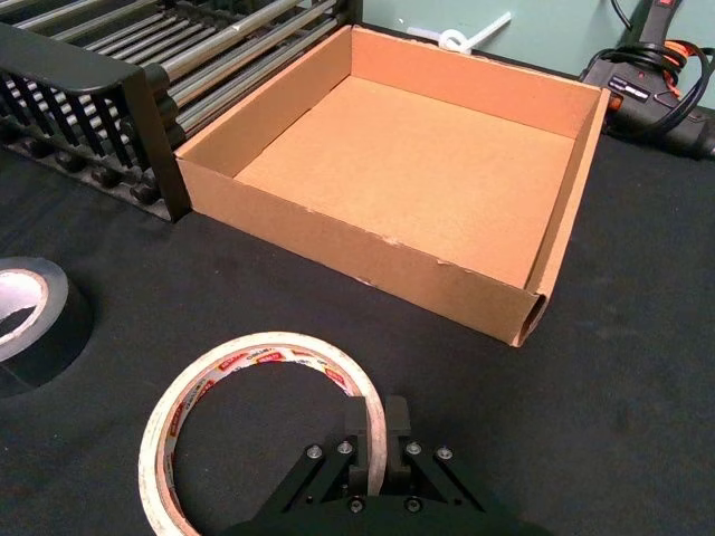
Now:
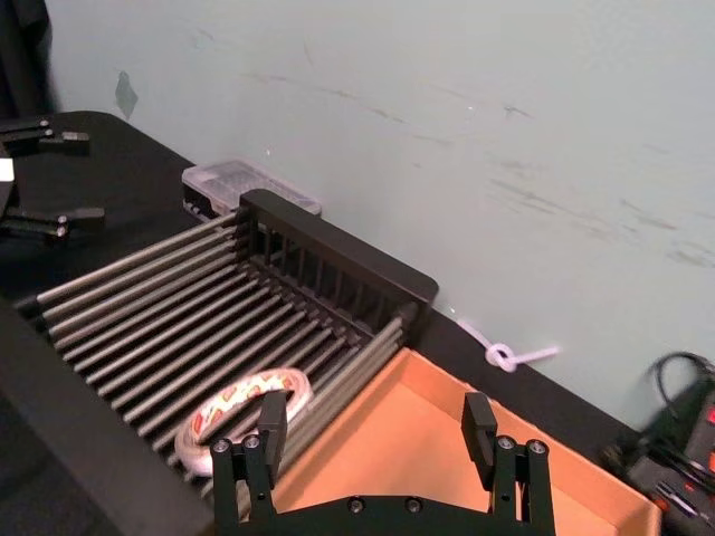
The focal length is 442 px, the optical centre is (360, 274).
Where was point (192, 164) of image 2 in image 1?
out of view
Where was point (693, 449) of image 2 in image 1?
[644, 35]
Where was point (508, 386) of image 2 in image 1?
hidden
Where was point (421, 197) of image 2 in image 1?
out of view
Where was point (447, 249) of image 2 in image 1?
out of view
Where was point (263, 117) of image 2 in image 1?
out of view
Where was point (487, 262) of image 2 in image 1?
out of view
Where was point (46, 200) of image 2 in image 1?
out of view
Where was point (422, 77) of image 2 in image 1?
out of view
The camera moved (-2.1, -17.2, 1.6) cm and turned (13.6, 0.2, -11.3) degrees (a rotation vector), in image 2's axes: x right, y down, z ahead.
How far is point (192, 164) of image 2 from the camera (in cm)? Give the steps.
Match in image 1: out of view, so can't triangulate
Estimated depth ≈ 66.3 cm
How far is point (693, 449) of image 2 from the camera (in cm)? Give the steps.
Match in image 1: (644, 35)
Lens distortion: small
Without the rotation = (644, 35) rotated by (-13.6, -0.2, 11.3) degrees = (648, 210)
Parallax in y = 210 − 449 = -239 px
Pixels from centre = 210 − 274 = -64 px
Depth = (focal length × move down − pixels from centre × move ahead) ÷ parallax = (442 × (-17.2) − (-64) × 1.6) ÷ (-239) = (-7602.4 − (-102.4)) ÷ (-239) = -7500 ÷ (-239) = 31.4 cm
